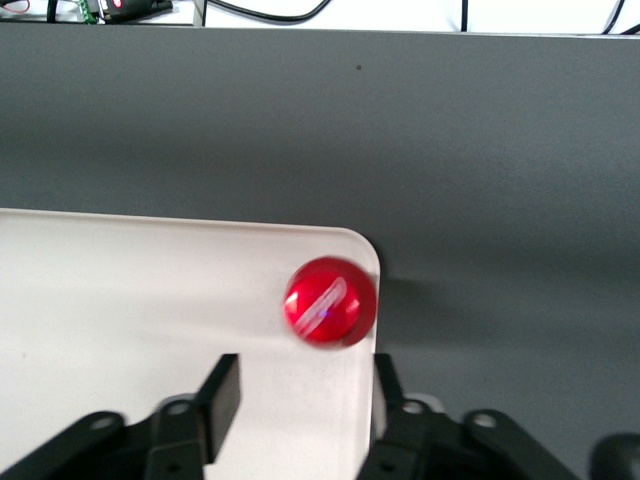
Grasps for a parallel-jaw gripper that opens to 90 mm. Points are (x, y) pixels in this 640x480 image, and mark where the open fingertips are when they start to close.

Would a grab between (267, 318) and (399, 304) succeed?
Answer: Yes

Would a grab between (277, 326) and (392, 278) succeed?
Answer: Yes

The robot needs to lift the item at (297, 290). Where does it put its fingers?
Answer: [[280, 268], [385, 335]]

